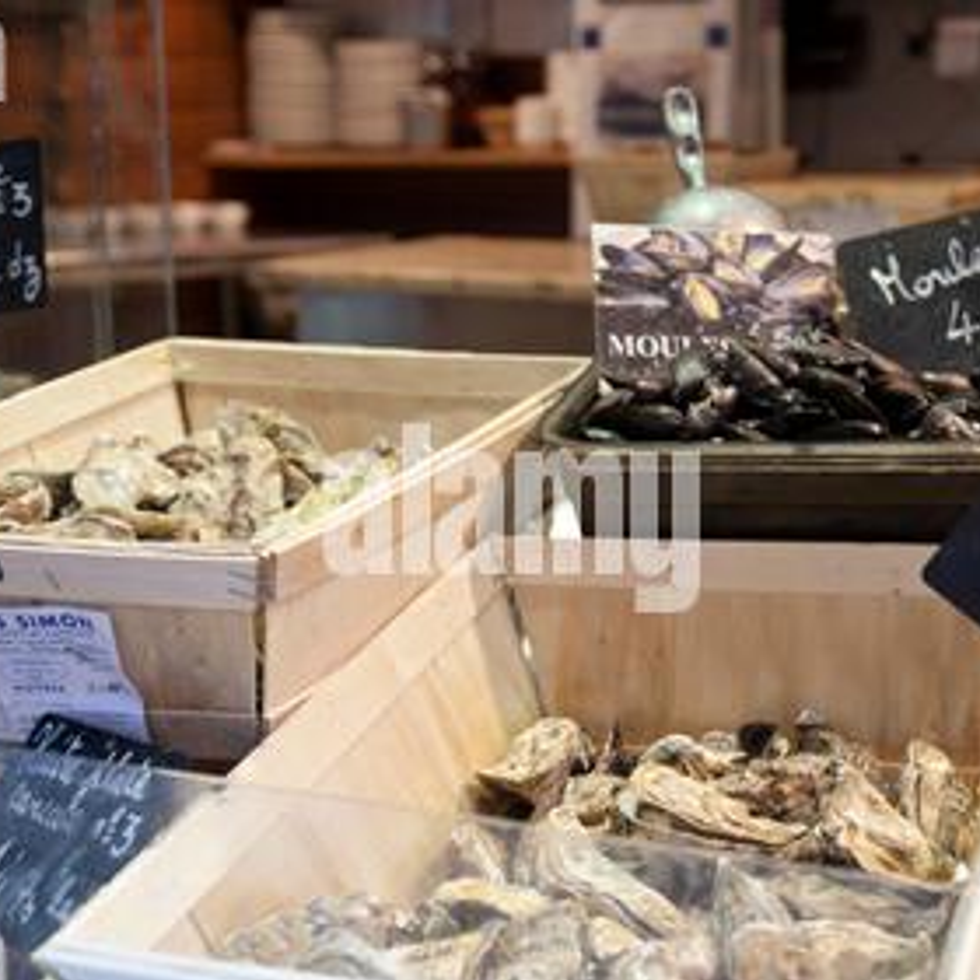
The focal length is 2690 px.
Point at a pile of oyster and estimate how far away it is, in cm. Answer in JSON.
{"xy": [684, 911], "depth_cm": 123.5}
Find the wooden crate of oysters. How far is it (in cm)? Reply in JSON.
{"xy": [607, 824], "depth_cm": 138.0}
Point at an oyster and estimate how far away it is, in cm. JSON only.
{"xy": [831, 974], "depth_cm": 117.4}
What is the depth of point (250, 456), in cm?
163.7
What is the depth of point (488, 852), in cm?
128.4
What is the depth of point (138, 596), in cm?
133.7
